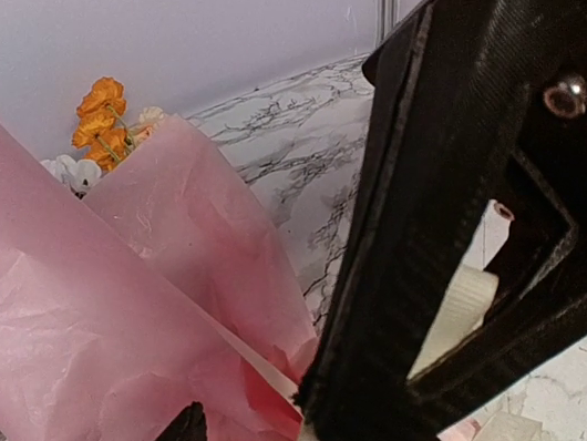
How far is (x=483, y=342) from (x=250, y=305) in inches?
6.82

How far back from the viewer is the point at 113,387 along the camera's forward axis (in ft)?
0.539

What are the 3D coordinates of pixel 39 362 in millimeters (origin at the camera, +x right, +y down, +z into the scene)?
(-128, 71, 149)

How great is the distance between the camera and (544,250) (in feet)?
0.214

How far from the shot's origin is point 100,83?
0.405 metres

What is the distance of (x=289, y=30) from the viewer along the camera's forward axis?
598 millimetres

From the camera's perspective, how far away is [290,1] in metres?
0.568

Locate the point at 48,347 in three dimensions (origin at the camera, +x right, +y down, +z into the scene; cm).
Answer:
(-12.3, 6.3, 15.2)

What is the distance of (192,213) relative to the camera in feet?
0.878

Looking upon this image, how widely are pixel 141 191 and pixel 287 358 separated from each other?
6.42 inches

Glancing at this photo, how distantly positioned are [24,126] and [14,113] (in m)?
0.024

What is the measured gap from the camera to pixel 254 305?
0.701ft

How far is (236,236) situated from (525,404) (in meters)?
0.228

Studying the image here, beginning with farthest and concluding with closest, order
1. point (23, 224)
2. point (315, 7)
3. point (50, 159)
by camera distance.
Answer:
point (315, 7)
point (50, 159)
point (23, 224)

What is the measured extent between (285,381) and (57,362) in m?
0.116

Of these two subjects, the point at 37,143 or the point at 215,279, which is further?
the point at 37,143

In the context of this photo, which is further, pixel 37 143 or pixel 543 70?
pixel 37 143

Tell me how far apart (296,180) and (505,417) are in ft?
0.965

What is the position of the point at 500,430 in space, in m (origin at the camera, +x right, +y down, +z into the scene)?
(0.132, 0.133, 0.187)

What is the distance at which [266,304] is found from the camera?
20.9 centimetres

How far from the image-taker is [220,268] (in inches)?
9.75

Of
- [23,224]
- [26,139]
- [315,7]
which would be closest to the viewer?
[23,224]

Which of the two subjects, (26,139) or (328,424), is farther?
(26,139)
